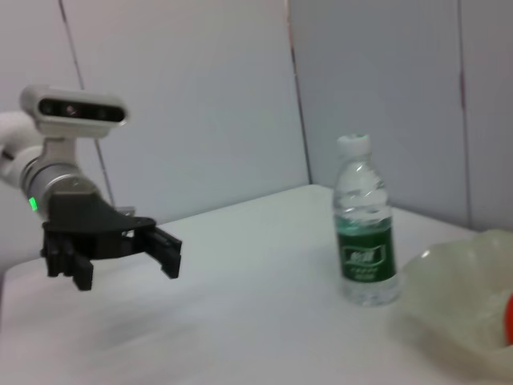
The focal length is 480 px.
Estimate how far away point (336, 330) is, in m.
0.477
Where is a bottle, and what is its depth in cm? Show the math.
Pixel: (362, 210)
Opposite edges: (353, 135), (374, 305)
Apparent size = sqrt((374 - 353)**2 + (305 - 135)**2) = 171 px
Physical size ~ 17.9 cm
Distance from the camera = focal length * physical size / apparent size = 480 * 17.9 / 171 = 50.2 cm
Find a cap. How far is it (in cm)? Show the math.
Pixel: (353, 144)
Opposite edges: (339, 147), (370, 143)
Apparent size = sqrt((370 - 339)**2 + (147 - 143)**2) = 31 px
Physical size ~ 2.9 cm
Distance from the camera = focal length * physical size / apparent size = 480 * 2.9 / 31 = 44.9 cm
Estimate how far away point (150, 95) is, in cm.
85.3
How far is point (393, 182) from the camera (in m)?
0.807
